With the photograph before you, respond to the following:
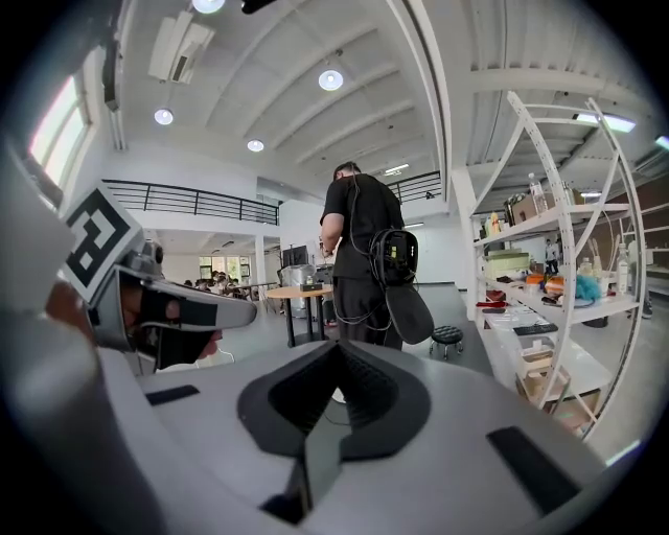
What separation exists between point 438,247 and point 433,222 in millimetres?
847

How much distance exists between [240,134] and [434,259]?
755.5 cm

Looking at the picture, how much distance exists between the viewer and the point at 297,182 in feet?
19.99

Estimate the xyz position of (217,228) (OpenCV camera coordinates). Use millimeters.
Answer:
(-3712, -1100, 4249)

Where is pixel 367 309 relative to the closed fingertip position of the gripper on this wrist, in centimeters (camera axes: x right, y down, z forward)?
(16.5, 18.2, 66.5)

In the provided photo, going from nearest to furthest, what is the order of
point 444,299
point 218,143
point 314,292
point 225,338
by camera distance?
1. point 314,292
2. point 225,338
3. point 444,299
4. point 218,143

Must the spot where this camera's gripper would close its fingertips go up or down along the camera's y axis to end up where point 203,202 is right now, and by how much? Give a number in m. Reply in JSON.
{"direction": "up", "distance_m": 1.906}

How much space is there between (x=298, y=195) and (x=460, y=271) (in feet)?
23.12

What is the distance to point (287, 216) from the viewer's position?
5297mm

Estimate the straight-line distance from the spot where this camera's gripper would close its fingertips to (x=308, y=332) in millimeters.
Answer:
2383

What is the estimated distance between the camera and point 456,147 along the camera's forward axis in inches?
54.28

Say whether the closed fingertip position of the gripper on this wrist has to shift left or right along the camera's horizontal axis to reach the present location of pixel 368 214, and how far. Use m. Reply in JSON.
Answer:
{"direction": "right", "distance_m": 0.175}

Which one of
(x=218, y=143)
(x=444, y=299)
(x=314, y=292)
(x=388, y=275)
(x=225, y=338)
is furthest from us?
(x=218, y=143)

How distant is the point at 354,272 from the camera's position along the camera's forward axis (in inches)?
30.97

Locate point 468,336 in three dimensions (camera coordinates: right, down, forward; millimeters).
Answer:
(1583, 881, 1458)

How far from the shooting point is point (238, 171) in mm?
4607

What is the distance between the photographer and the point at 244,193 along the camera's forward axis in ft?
15.95

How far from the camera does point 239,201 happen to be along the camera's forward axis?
15.692 feet

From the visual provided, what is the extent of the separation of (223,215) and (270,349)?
4.66 m

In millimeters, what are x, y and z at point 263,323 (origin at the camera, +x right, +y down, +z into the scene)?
(-1389, 1162, 2791)

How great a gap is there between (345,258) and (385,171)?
7098 mm

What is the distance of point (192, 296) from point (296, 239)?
16.855ft

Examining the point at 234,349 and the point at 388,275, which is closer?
the point at 388,275

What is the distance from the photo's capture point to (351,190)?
0.81m

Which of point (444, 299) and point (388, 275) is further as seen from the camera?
point (444, 299)

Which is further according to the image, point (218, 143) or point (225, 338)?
point (218, 143)

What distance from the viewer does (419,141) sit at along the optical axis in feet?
14.44
